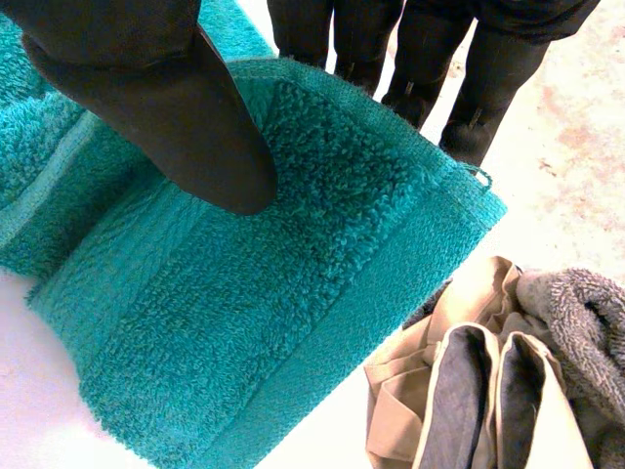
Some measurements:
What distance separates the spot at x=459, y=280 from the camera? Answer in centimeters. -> Roughly 32.4 centimeters.
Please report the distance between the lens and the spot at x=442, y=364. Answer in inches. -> Roughly 9.2 inches.
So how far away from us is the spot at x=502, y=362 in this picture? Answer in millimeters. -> The spot at x=502, y=362 sits about 232 millimeters away.
